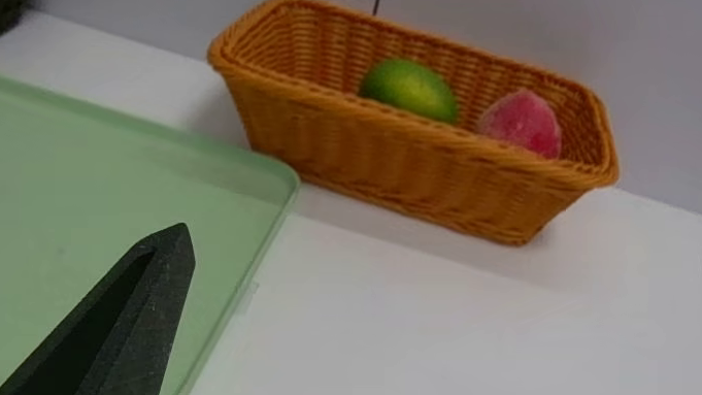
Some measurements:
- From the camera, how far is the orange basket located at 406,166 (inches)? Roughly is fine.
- 18 inches
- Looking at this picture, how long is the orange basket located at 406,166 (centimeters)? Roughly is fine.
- 27 centimeters
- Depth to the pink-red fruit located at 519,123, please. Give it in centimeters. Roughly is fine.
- 50 centimeters
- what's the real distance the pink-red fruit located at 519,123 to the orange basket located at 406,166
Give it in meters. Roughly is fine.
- 0.10 meters
